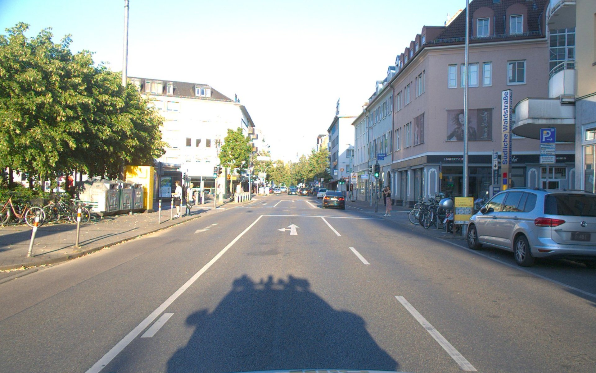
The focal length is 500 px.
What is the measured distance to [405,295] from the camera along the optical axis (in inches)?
284

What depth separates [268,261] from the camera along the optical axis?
10.1m

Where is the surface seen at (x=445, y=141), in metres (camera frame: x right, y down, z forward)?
(10.00, -2.77, 35.16)

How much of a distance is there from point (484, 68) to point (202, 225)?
23769mm

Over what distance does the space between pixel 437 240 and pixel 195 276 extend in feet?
28.3

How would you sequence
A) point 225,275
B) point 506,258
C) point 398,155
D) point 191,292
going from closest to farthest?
point 191,292
point 225,275
point 506,258
point 398,155

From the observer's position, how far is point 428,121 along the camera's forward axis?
35.6m

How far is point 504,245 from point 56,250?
10.7 meters

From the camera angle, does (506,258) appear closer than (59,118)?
Yes

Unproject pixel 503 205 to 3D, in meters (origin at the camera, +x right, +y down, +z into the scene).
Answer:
(4.92, 0.51, 12.33)

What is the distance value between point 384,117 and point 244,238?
40.4 meters

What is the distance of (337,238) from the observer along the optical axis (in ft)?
48.5

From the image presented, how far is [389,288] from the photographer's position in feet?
25.3

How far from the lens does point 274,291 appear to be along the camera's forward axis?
7.17 m

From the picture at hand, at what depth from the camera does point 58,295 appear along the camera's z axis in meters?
7.29

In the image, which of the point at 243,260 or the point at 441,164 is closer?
the point at 243,260

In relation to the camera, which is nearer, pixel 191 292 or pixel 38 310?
pixel 38 310

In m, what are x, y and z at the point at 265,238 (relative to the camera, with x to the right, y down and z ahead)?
(-1.09, 1.53, 14.59)

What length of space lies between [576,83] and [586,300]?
1197 centimetres

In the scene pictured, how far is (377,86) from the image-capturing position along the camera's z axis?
202ft

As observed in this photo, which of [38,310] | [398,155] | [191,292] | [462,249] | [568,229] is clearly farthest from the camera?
[398,155]

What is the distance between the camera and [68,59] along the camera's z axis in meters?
22.0

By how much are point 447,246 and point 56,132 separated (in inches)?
580
